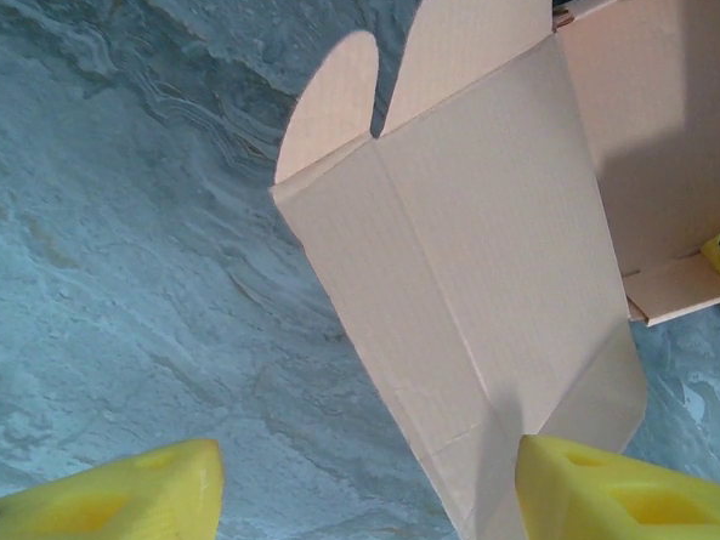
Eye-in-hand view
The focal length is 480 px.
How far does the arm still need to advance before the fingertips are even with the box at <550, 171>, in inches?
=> 4.8 inches.
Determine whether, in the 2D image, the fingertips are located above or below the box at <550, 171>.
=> Below.
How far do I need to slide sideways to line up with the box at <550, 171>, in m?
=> Right: 0.073 metres.
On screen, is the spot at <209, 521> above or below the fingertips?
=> Below.
